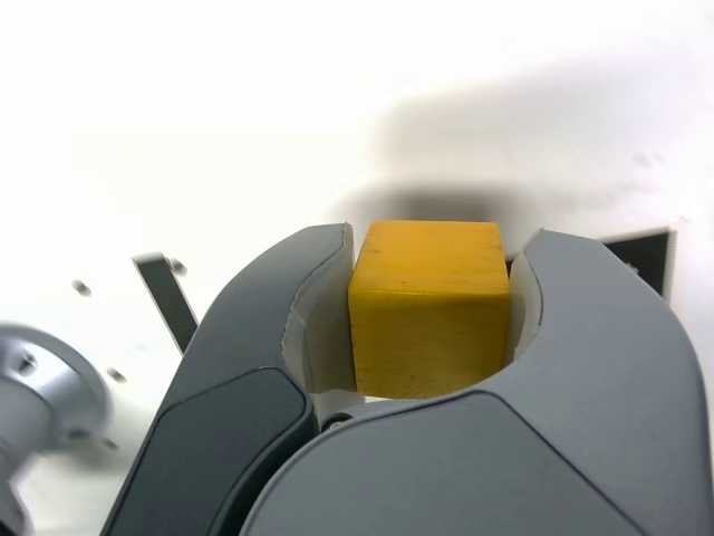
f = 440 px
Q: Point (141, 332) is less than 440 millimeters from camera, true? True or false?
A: True
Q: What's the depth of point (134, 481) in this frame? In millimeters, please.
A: The estimated depth of point (134, 481) from the camera is 61 millimeters.
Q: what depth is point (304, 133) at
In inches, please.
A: The distance from the camera to point (304, 133) is 8.2 inches.
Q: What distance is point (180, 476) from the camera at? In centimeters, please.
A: From the viewpoint of this photo, point (180, 476) is 6.1 centimeters away.
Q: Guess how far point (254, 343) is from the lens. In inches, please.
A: The camera is separated from point (254, 343) by 3.2 inches.
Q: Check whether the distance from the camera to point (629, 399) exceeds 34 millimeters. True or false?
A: True
